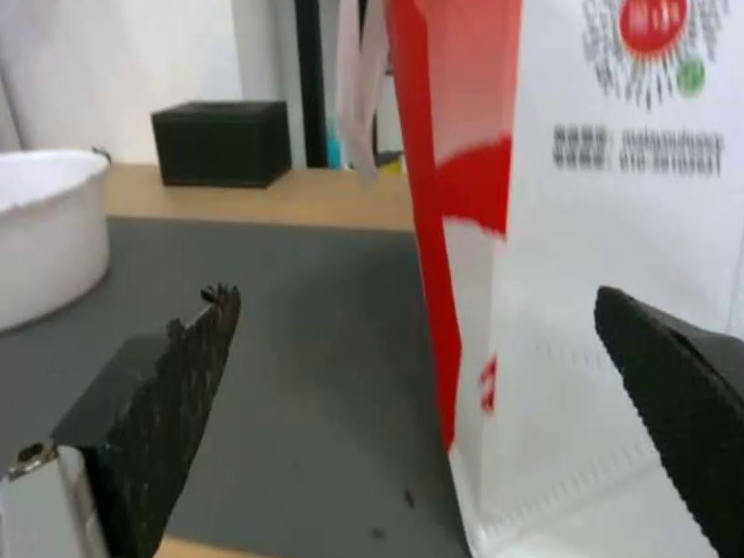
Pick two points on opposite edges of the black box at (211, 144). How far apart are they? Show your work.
Real size ≈ 22.9 cm
Endpoints: (156, 144), (289, 144)
Apparent size = 289 − 156 = 133 px
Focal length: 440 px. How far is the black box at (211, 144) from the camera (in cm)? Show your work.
Distance from the camera = focal length × real size / apparent size = 440 × 22.9 / 133 = 75.8 cm
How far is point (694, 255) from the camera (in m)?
0.174
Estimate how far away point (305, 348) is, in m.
0.391
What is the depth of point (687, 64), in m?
0.159
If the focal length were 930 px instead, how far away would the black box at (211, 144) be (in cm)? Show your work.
Distance from the camera = focal length × real size / apparent size = 930 × 22.9 / 133 = 160.1 cm
